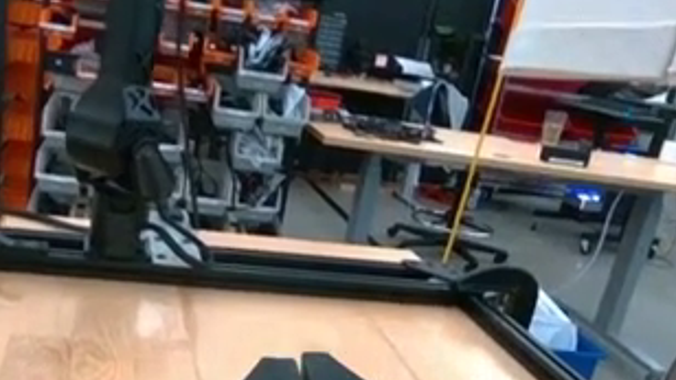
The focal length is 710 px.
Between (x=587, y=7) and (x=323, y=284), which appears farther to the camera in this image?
(x=323, y=284)

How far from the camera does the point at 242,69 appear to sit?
2.091m

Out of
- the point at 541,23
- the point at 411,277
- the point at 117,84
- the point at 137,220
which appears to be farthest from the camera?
the point at 411,277

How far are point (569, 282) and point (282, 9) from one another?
2167mm

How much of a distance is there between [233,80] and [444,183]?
2.012m

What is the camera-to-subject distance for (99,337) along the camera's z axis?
52.5 centimetres

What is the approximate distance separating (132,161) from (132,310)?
135 mm

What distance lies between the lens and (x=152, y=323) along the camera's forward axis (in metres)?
0.570

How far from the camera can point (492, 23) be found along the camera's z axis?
4184mm

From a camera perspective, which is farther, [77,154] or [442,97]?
[442,97]

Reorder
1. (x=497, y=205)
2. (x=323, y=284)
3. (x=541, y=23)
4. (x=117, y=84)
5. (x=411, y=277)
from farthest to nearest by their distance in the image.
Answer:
1. (x=497, y=205)
2. (x=411, y=277)
3. (x=323, y=284)
4. (x=117, y=84)
5. (x=541, y=23)

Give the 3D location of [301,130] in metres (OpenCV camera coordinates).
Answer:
(-0.122, -0.180, 2.241)

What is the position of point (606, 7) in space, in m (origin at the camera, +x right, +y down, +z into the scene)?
(0.080, -0.054, 0.235)

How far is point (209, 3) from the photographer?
208.9cm

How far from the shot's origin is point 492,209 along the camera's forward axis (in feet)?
15.216

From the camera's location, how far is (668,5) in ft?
0.692

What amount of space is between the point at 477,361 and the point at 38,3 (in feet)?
6.529

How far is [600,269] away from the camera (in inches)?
153.47

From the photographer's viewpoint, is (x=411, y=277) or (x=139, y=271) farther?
(x=411, y=277)

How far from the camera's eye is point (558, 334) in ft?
7.644

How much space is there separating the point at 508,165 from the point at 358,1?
171.9cm

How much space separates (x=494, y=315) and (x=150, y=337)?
1.139 feet

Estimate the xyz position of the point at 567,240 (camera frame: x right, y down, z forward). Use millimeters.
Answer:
(1310, 309, 4373)
